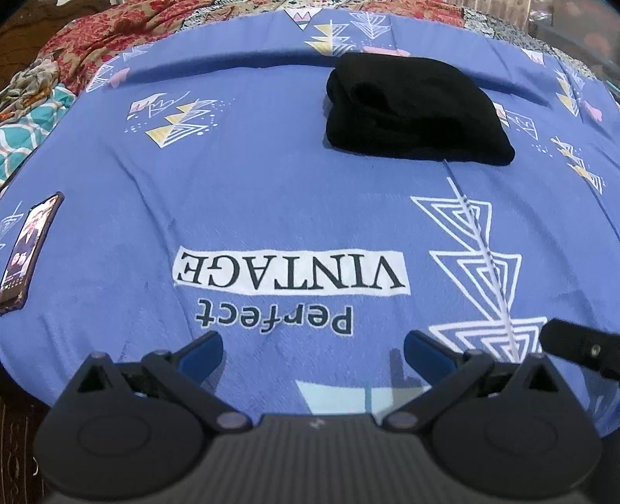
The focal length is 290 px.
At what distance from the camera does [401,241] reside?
0.630 ft

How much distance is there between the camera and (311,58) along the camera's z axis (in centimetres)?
40.5

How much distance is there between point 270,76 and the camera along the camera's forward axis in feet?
1.262

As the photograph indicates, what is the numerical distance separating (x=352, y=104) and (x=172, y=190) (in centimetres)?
17.4

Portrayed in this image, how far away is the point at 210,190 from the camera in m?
0.224

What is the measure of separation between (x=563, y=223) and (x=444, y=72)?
21.6cm

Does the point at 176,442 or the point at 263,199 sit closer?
the point at 176,442

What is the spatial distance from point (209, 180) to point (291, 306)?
0.465 ft

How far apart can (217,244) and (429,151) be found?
20.6cm

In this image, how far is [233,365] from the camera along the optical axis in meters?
0.144

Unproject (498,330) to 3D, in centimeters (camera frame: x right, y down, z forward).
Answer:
(11.3, 3.9, 15.0)

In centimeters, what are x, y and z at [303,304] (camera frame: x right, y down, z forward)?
(-0.7, 2.2, 16.6)

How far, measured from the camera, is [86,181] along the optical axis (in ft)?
0.808

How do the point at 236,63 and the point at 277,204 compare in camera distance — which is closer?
the point at 277,204

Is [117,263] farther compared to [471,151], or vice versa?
[471,151]

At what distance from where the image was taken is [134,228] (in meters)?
0.201

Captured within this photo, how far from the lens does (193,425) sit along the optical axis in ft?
0.181

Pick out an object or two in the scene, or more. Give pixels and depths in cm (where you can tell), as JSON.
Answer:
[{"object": "blue printed bedsheet", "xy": [271, 186], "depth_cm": 22.6}, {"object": "black pants", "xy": [414, 109], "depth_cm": 22.3}, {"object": "phone", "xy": [26, 247]}]
